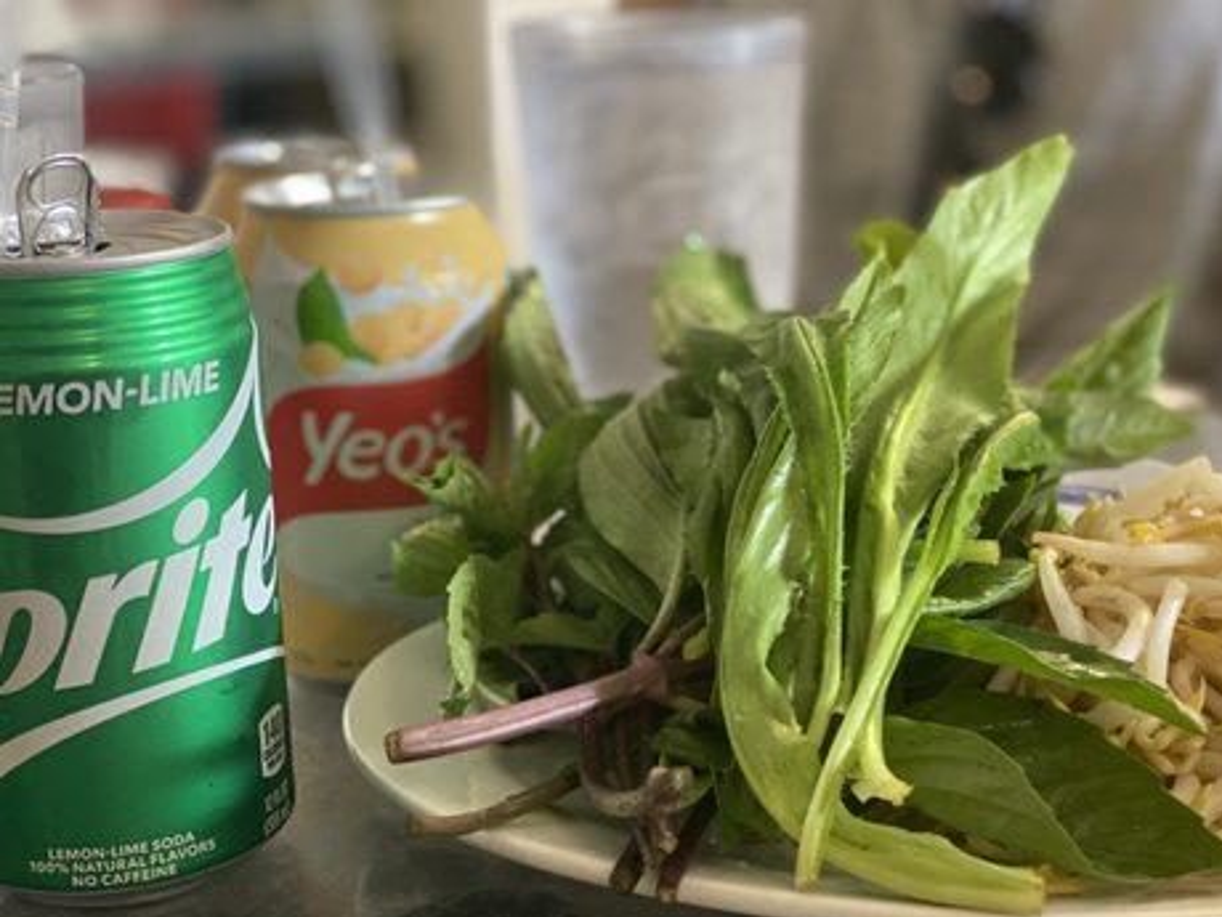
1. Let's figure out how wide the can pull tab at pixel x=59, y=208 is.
1.6 cm
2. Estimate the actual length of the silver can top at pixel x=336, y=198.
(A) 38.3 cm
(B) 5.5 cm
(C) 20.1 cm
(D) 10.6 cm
B
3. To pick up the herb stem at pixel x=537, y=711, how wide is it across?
0.7 cm
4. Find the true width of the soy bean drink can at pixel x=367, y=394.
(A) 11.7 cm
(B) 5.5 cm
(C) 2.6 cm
B
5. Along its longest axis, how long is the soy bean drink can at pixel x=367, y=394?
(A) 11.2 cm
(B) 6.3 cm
A
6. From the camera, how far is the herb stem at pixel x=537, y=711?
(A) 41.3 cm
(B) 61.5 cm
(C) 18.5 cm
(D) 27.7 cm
B
